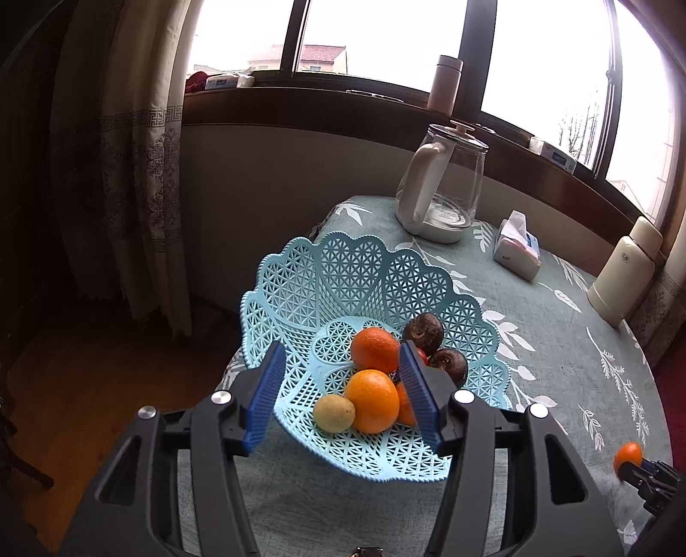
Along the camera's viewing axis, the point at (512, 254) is 396 mm out.
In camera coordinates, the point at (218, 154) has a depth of 670 mm.
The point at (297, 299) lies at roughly 219 mm from the camera.
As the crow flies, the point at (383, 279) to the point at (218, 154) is 695 mm.
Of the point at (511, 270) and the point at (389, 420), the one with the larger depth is the point at (511, 270).
